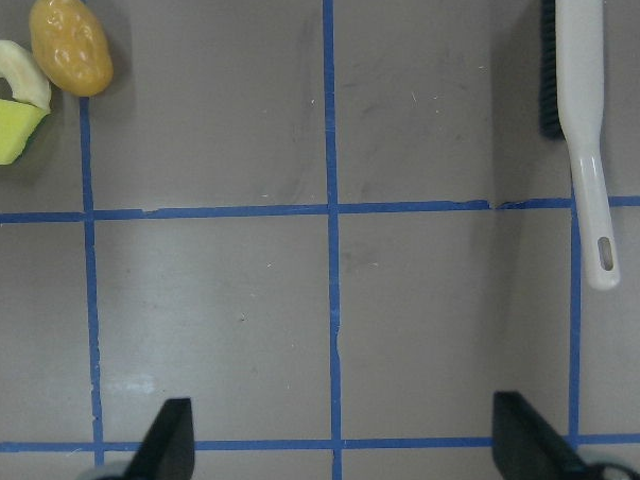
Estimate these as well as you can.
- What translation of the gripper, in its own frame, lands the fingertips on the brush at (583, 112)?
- right 0.226 m, up 0.130 m, forward 0.279 m
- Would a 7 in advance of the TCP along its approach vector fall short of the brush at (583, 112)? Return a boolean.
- true
